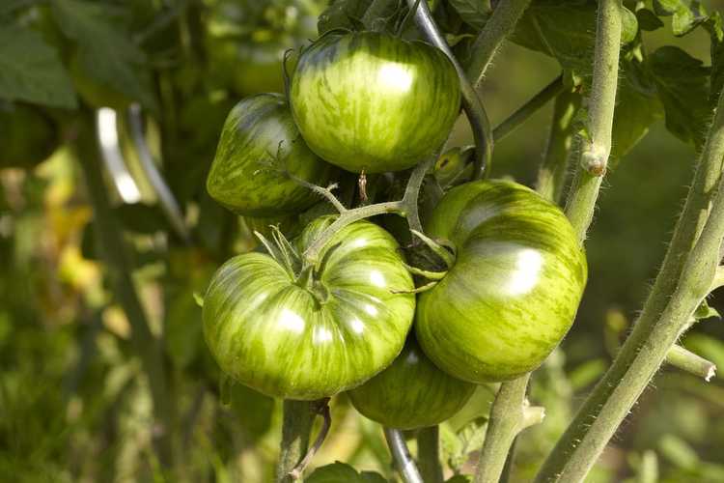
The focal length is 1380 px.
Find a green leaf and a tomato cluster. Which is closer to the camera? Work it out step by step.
Green leaf: at (633, 110), depth ≈ 65.2 cm
Tomato cluster: at (363, 261), depth ≈ 53.9 cm
Compare the depths: 53.9 < 65.2
Closer: tomato cluster
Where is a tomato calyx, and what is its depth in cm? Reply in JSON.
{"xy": [297, 265], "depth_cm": 55.0}
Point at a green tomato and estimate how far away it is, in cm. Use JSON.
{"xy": [311, 315], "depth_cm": 52.6}
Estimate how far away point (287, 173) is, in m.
0.575
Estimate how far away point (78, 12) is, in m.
0.893
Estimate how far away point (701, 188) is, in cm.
55.0
